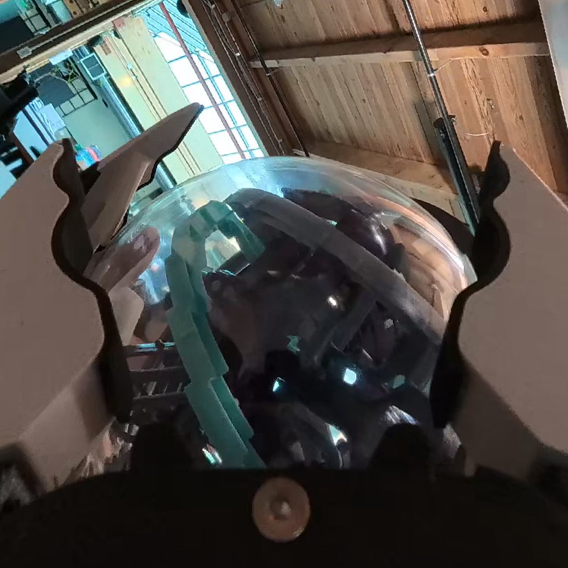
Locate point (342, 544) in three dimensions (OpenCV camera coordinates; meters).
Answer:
(0.006, 0.024, 0.054)

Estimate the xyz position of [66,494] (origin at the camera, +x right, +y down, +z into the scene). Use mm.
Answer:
(-23, 21, 57)

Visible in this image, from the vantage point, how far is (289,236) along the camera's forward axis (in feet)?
0.585

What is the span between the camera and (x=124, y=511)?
56 mm

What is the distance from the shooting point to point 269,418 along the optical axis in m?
0.155

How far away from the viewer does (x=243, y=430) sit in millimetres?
149

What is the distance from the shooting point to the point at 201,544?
2.13 inches

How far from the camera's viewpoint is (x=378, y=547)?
0.178ft

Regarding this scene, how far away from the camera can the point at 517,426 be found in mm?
68

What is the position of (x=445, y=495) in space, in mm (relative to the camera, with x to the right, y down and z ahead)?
(17, 21, 57)

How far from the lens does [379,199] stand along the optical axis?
0.195 meters

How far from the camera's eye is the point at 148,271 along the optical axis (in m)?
0.176
